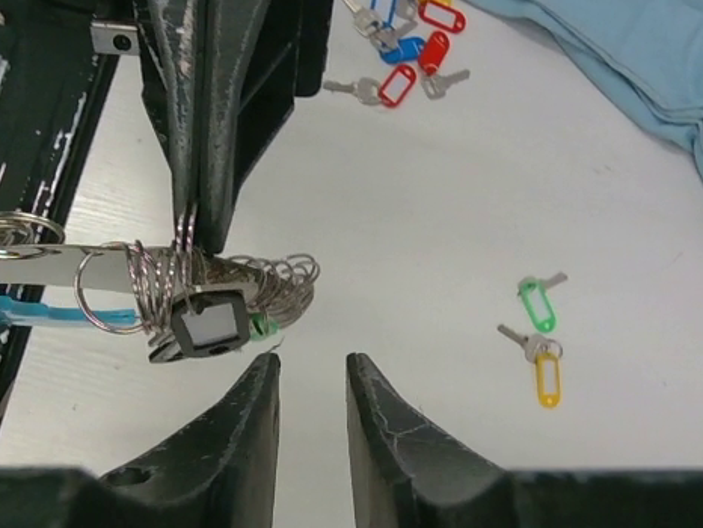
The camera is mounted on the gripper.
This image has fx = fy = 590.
The surface at (396, 485) appears at a camera distance of 69 millimeters.
Of the surface at (172, 269) and the surface at (509, 264), the camera is farther from the surface at (509, 264).
From the lens, the surface at (596, 287) is about 560 millimeters away.
Along the camera's viewing axis, the surface at (652, 196) is 603 millimeters out.
The z-distance from the camera to the surface at (230, 11) is 148 millimeters.
The distance from the camera to the surface at (125, 270) is 147 millimeters.
From the surface at (230, 11) to the surface at (596, 287) it is 494 millimeters.
A straight line from the surface at (125, 270) to the surface at (509, 264) would be 438 millimeters long.
